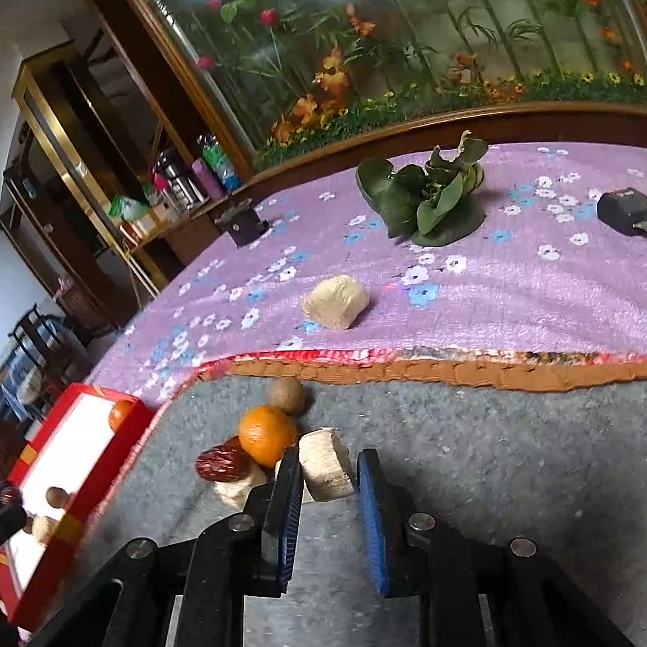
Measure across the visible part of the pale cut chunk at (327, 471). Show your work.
Real size ≈ 2.6 cm
Endpoints: (317, 429), (334, 499)
Size in pixels = √((334 - 317)² + (499 - 429)²) = 72 px
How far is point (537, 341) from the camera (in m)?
0.16
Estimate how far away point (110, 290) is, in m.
3.35
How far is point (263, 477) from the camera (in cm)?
17.0
